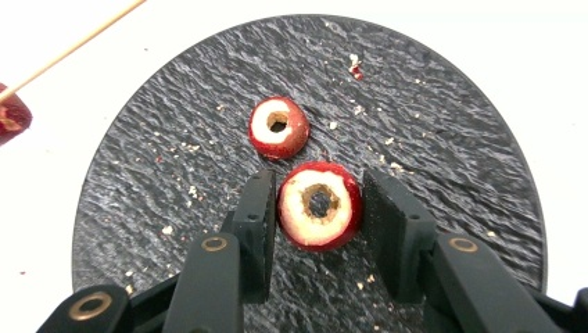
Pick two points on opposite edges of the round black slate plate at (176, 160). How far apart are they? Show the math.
Physical size ≈ 20.2 cm
Edge pixels: (96, 154), (521, 151)
Size in pixels = √((521 − 96)² + (154 − 151)²) = 425 px
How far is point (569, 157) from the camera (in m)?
0.141
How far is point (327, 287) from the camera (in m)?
0.137
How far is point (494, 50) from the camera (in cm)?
15.8
